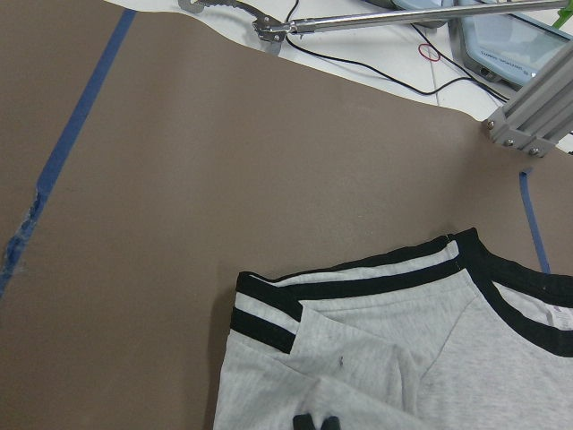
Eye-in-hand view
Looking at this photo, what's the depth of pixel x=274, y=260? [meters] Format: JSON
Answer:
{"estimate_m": 0.287}
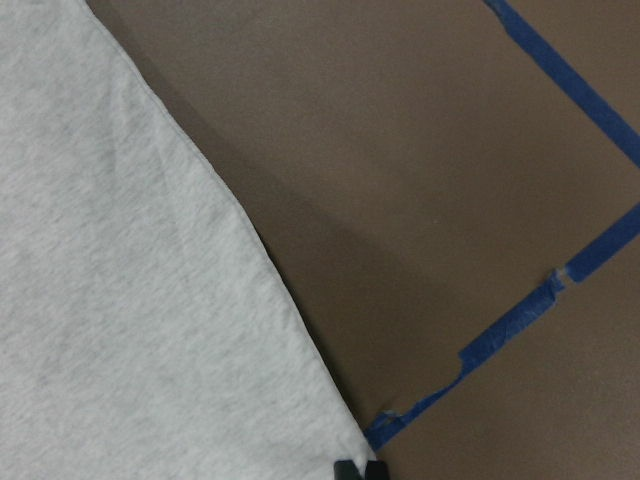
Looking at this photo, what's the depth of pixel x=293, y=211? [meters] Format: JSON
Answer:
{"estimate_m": 0.222}
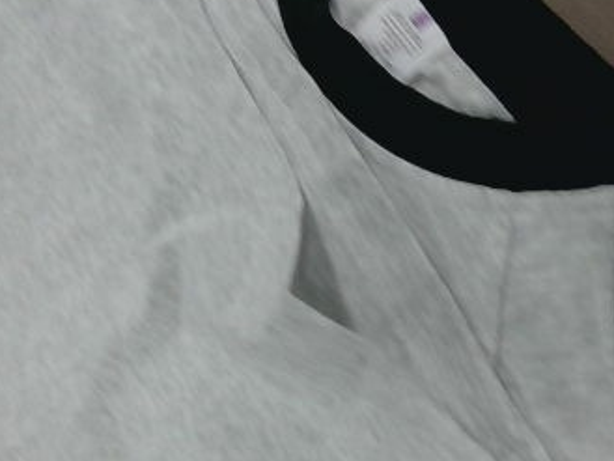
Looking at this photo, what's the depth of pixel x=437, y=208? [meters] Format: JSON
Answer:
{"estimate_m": 0.250}
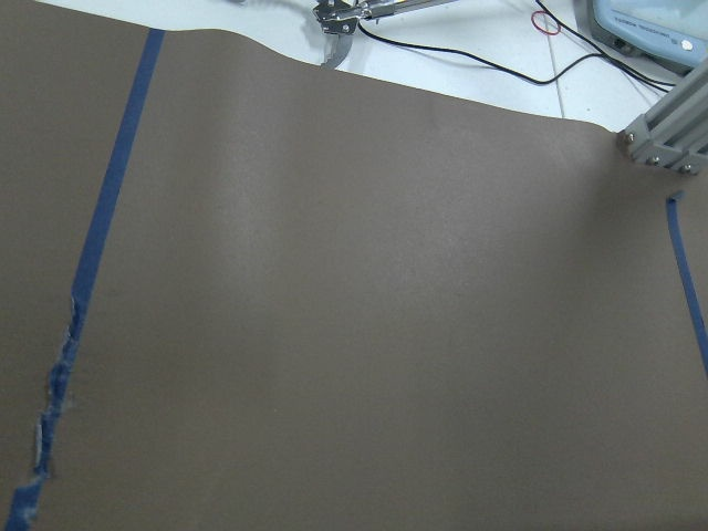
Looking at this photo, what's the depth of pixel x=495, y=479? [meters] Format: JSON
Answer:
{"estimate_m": 0.279}
